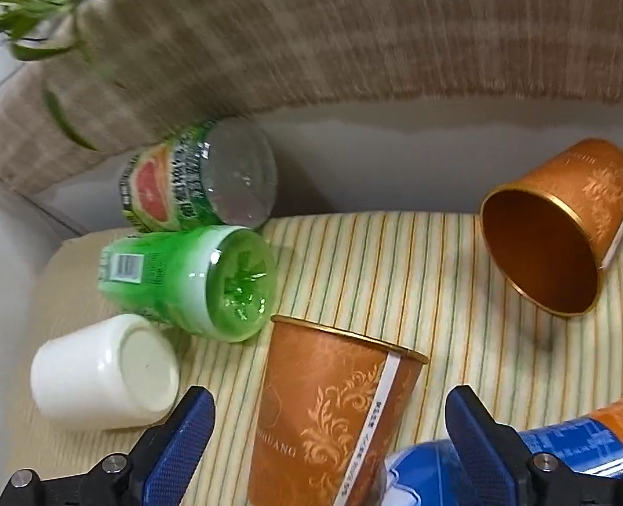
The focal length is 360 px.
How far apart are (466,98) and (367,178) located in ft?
0.33

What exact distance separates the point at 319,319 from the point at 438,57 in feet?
0.53

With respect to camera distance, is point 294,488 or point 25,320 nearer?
point 294,488

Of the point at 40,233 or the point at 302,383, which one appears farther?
the point at 40,233

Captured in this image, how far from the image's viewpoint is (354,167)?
0.820 ft

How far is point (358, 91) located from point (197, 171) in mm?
103

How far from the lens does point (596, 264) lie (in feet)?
0.36

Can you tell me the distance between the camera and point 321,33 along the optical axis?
0.521ft

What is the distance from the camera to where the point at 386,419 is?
4.81 inches

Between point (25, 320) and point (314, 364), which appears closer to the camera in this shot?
point (314, 364)

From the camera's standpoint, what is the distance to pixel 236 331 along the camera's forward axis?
0.19 metres

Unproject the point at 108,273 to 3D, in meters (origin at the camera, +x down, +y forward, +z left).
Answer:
(0.011, 0.215, 0.139)

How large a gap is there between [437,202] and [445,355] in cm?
13.4

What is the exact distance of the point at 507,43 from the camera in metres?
0.13

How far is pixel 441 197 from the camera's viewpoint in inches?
10.00

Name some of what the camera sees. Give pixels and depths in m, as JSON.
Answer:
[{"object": "striped counter", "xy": [454, 269], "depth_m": 0.189}]

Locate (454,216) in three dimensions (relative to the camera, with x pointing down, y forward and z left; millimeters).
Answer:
(-24, 206, -87)

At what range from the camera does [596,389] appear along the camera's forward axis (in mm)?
129
